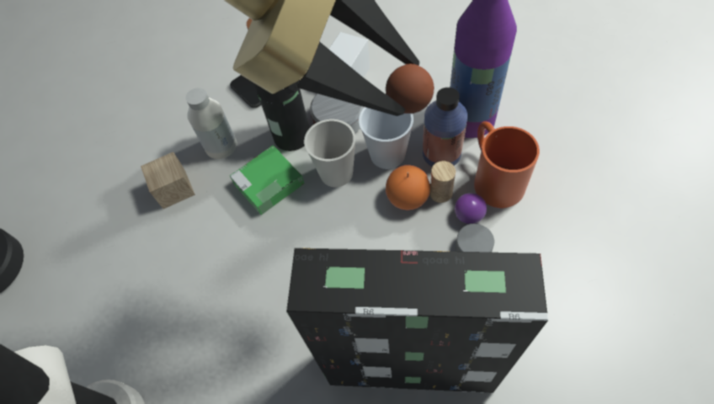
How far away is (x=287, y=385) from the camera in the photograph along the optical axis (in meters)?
0.674

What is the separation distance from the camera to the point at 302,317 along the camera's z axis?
1.416ft

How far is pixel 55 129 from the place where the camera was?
0.907 meters

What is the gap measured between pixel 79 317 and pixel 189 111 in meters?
0.320

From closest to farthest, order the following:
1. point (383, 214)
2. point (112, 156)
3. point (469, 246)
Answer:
point (469, 246), point (383, 214), point (112, 156)

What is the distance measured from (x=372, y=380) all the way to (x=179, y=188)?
0.394m

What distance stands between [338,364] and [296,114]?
37.3 centimetres

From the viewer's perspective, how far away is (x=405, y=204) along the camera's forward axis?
747 mm

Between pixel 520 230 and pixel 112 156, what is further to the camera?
pixel 112 156

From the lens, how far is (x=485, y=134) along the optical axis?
0.834 m

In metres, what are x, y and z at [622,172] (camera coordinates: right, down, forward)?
(0.384, -0.043, 0.786)

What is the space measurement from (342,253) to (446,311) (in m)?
0.094

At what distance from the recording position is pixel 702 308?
0.682 metres

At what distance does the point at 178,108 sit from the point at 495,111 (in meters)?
0.513

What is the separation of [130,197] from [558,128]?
661mm

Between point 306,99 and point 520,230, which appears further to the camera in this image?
point 306,99

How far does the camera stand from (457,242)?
28.57 inches

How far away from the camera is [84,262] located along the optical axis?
2.559 feet

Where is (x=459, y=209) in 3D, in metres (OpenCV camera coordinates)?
(0.139, 0.011, 0.740)

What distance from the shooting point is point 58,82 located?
0.961 m

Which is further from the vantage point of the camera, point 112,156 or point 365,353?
point 112,156

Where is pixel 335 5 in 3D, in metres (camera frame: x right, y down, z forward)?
(-0.016, -0.146, 0.404)

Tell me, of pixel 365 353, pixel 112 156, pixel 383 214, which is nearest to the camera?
pixel 365 353
